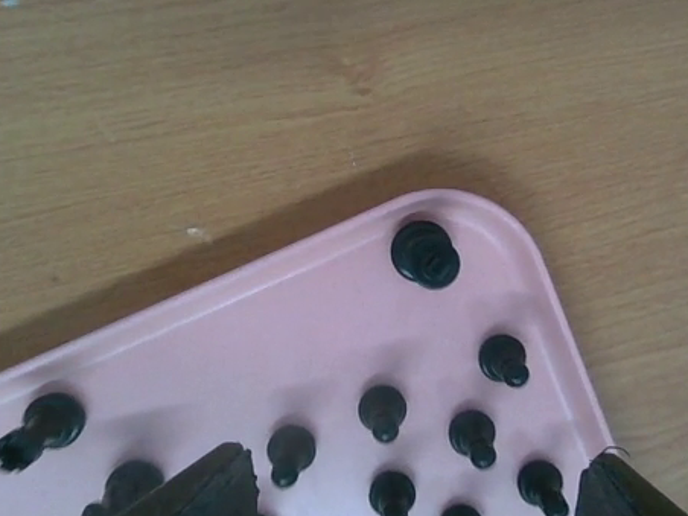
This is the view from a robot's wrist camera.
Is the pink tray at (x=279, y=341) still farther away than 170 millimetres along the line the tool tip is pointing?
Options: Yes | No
No
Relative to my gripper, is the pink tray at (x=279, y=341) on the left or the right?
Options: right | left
left
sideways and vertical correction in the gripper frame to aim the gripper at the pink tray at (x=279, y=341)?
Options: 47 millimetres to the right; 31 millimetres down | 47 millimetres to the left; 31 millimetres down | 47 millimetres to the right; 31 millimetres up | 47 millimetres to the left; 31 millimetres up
47 millimetres to the left; 31 millimetres down
